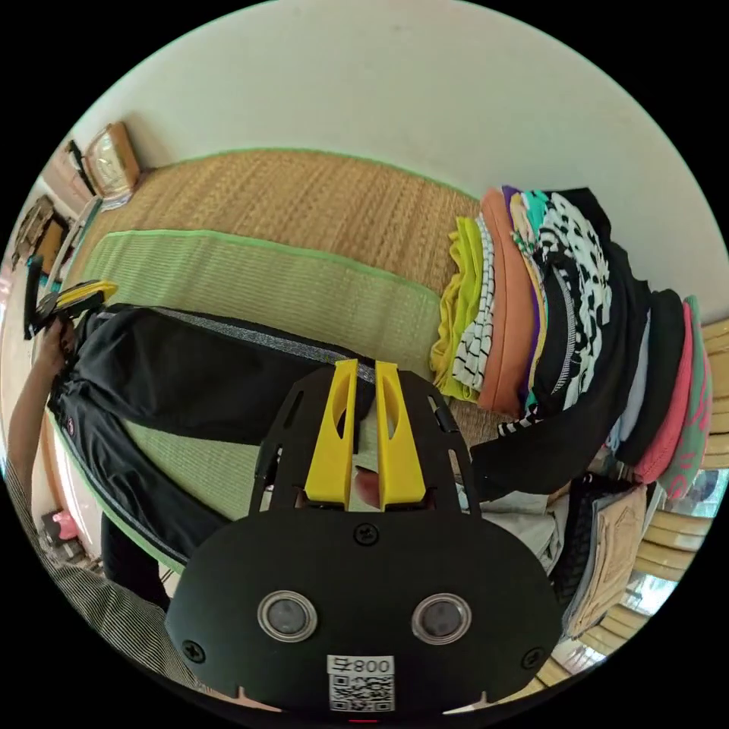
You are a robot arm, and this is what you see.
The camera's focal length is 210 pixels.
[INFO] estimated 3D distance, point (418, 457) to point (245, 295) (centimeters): 28.2
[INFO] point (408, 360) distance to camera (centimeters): 25.6
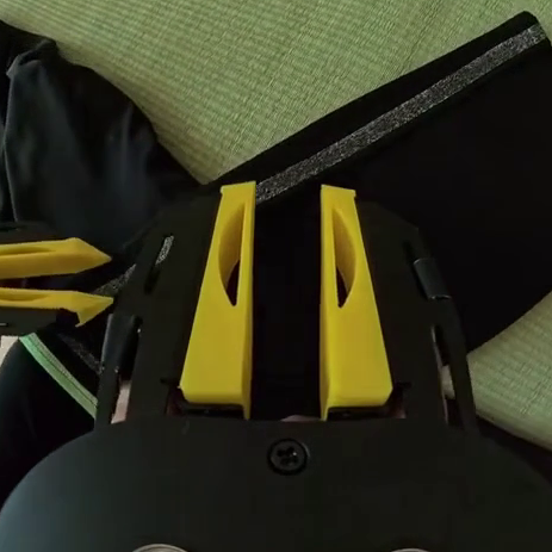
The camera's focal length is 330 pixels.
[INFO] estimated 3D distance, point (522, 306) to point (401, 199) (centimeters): 10.2
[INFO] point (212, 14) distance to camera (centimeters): 18.8
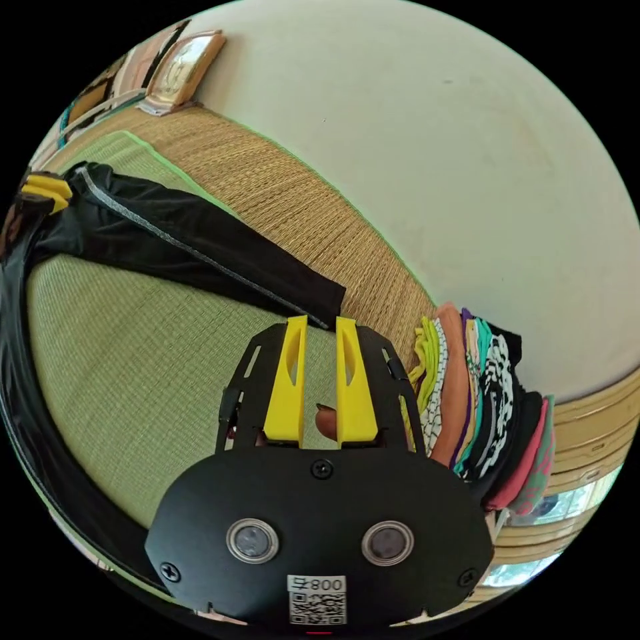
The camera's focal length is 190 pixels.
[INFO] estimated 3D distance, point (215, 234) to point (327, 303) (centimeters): 17.4
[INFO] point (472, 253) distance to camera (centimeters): 30.4
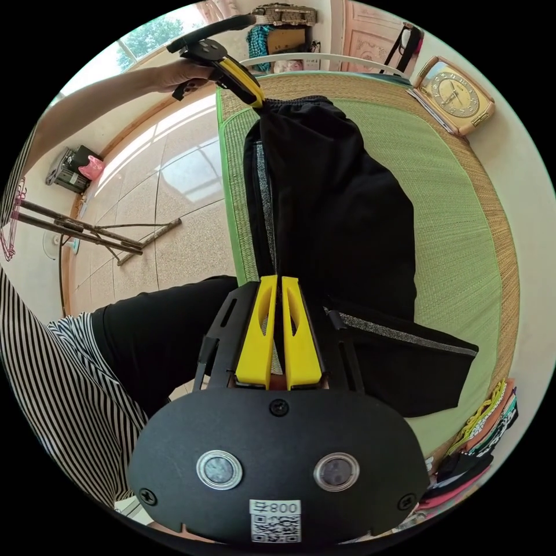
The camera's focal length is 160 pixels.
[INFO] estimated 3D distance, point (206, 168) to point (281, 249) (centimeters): 90.6
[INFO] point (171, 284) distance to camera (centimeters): 69.1
